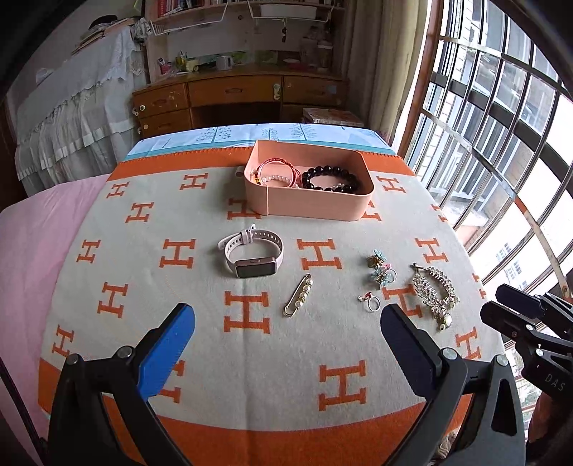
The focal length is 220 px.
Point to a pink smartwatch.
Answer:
[251,253]

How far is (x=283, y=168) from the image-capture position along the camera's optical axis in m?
0.363

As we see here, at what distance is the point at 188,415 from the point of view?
0.140m

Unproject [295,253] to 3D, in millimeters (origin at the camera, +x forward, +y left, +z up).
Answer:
(257, -12, -12)

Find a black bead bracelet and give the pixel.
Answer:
[331,177]

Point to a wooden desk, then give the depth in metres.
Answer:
[236, 97], 0.931 metres

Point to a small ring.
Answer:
(372,303)

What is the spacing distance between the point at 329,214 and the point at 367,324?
0.149 m

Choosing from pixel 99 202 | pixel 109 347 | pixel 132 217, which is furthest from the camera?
pixel 99 202

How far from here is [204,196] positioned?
31.5 cm

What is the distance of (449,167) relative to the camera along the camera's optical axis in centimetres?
111.3

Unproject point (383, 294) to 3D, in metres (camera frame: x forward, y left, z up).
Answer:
(0.228, -0.111, -0.058)

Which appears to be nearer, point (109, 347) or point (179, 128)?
point (109, 347)

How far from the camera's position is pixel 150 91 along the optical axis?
80.3 centimetres

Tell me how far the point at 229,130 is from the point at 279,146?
0.216 metres

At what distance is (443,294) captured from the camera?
22.5cm

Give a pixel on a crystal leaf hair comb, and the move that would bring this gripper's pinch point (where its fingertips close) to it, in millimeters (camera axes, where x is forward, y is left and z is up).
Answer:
[435, 292], offset (97, -191, -28)

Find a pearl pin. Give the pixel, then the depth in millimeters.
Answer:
[298, 295], 224 millimeters

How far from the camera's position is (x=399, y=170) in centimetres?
39.8

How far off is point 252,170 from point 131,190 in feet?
0.775

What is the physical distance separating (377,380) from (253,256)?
0.190 metres

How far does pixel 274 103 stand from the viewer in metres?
1.035

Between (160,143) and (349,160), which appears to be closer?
(349,160)
